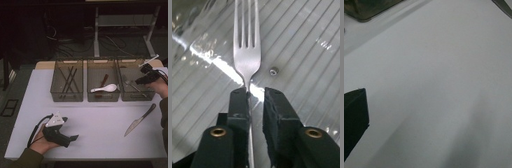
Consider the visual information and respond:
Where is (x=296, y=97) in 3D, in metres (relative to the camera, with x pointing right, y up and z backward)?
(0.034, -0.012, -0.165)

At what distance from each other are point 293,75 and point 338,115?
5.1 centimetres

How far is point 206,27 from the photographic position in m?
0.171

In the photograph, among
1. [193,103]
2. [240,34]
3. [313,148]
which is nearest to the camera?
[313,148]

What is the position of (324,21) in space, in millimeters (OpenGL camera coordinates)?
(66, 61, -192)

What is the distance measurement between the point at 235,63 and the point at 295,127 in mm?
102

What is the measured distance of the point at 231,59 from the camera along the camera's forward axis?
16.7cm

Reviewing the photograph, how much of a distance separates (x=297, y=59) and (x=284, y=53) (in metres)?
0.013

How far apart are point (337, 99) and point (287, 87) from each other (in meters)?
0.044

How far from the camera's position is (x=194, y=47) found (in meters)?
0.165

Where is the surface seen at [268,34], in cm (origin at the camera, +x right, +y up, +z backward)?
(1.1, 4.6, -17.9)

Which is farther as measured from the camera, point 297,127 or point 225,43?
point 225,43

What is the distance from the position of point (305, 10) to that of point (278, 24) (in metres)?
0.033

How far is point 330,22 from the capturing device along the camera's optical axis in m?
0.193

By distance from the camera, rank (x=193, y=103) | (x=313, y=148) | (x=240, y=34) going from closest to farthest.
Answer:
1. (x=313, y=148)
2. (x=193, y=103)
3. (x=240, y=34)

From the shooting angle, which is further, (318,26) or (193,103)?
(318,26)

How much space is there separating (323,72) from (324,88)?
1.4cm

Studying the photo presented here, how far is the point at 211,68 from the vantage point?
0.529 ft

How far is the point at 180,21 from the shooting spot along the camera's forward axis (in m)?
0.146

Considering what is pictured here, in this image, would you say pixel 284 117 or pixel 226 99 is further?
pixel 226 99

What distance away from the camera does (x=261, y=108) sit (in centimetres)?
15.7

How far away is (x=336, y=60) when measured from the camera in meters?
0.181

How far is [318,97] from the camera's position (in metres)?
0.168
